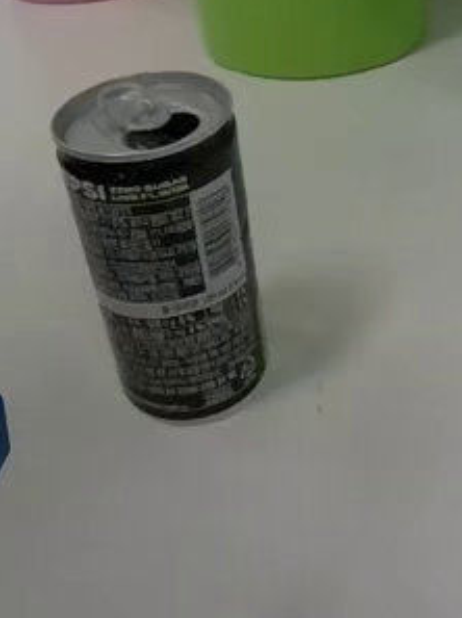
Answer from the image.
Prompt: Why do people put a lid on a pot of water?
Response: A lid traps heat so the water boils faster.

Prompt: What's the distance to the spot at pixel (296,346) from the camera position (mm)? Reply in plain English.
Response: That's 302 millimetres.

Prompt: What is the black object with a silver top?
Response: It is an opened drink can.

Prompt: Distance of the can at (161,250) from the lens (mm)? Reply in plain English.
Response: 234 millimetres or so.

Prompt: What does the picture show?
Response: A black Pepsi Zero Sugar can stands on a pale surface, with part of a bright green object behind it and a bit of blue at the left edge.

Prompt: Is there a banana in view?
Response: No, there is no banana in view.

